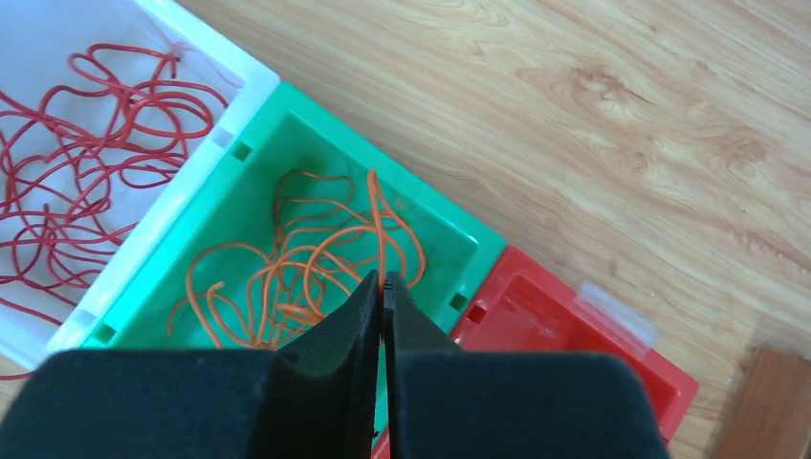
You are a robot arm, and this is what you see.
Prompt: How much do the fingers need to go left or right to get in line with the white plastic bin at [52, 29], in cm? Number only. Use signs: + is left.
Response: +18.5

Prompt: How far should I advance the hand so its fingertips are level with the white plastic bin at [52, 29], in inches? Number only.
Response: 5.7

